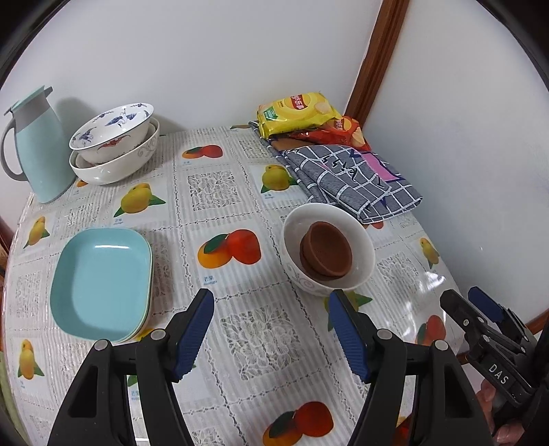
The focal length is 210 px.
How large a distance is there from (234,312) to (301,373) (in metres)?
0.105

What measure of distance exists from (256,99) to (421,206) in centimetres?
54.1

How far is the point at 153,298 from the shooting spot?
0.712ft

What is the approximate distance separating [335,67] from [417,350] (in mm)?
673

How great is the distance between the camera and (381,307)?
265mm

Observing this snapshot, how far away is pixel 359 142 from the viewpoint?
43.7 cm

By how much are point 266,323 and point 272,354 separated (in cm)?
3.8

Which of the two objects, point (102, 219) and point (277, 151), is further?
point (277, 151)

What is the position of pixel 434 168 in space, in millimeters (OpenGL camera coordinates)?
(436, 187, -415)

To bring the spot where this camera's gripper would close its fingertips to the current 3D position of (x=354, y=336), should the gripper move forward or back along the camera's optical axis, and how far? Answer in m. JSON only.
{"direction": "back", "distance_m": 0.055}

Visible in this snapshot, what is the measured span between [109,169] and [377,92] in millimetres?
731

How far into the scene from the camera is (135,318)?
19.1 cm

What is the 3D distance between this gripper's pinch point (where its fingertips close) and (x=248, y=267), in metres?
0.139

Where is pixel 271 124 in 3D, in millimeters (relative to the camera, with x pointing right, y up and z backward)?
(2, 245, -405)

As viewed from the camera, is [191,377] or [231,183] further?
[231,183]

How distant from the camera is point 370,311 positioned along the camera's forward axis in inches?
10.18

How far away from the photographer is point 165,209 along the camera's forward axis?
291 millimetres

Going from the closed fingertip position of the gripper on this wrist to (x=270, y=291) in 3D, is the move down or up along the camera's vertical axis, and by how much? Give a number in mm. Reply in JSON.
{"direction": "down", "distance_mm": 30}

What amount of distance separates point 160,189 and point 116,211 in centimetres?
8.3

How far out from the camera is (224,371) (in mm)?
188

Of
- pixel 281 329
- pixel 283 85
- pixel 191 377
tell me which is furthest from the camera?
pixel 283 85

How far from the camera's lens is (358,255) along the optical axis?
0.851 ft

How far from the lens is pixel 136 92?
30.7 cm

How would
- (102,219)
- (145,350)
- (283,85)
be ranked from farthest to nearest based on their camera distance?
(283,85) > (102,219) > (145,350)

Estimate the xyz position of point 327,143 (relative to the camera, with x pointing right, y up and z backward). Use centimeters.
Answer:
(13.4, 22.7, -45.5)

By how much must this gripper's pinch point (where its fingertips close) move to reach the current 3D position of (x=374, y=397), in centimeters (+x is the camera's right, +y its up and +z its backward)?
(3.1, -1.2, 8.7)

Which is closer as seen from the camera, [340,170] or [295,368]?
[295,368]
